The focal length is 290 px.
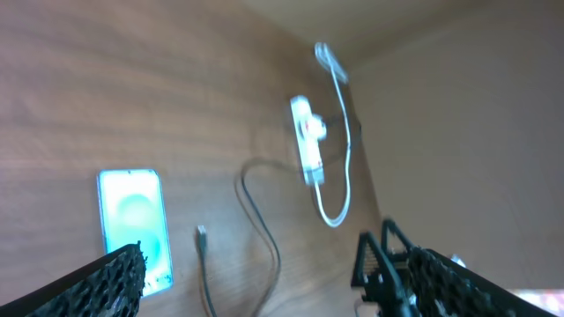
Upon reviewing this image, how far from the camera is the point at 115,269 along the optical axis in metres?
0.079

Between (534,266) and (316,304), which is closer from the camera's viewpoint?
(316,304)

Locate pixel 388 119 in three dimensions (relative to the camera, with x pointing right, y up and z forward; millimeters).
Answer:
(352, 134, 951)

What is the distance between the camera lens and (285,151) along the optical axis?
63.1cm

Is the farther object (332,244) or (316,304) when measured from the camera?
(332,244)

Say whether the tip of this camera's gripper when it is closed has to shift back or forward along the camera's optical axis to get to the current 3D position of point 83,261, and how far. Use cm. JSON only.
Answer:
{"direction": "forward", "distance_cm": 19.7}

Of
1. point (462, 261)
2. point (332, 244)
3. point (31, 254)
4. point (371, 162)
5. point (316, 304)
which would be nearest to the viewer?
point (31, 254)

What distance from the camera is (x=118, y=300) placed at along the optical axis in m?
0.083

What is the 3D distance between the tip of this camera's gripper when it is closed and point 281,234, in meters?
0.463

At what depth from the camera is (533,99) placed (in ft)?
2.375

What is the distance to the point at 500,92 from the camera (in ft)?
2.509

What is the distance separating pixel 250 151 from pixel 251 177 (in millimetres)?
51

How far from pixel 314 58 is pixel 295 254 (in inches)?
23.30

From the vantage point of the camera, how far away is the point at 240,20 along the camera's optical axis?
24.45 inches

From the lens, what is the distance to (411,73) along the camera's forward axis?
90.5 centimetres

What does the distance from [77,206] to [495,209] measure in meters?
0.929

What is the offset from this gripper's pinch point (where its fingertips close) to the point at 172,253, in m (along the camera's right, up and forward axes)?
(-0.142, -0.088, 0.274)

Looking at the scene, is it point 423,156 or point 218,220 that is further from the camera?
point 423,156

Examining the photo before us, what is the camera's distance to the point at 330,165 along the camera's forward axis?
77.6 centimetres

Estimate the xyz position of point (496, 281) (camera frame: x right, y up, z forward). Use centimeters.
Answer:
(58.1, -33.1, 76.7)

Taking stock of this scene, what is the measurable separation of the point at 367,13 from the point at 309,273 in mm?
677

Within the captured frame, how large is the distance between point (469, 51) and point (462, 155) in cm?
29.7

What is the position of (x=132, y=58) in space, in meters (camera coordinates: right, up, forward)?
(-0.209, 0.141, 0.395)

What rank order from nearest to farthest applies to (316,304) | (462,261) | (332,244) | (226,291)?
1. (226,291)
2. (316,304)
3. (332,244)
4. (462,261)

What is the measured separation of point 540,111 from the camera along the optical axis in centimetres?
71.6

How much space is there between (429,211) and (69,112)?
2.984 ft

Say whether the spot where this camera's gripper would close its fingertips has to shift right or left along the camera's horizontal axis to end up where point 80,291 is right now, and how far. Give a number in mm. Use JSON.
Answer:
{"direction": "left", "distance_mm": 47}
